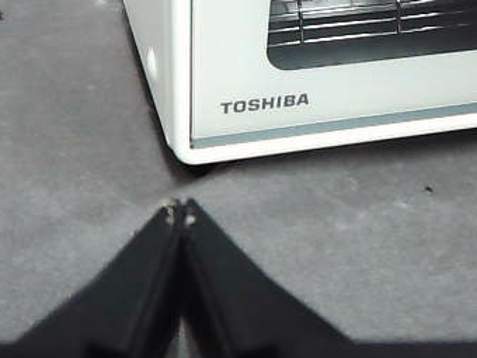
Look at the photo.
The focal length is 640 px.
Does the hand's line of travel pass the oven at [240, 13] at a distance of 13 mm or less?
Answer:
no
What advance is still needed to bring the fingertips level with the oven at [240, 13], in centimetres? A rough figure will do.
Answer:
14 cm in the pointing direction.
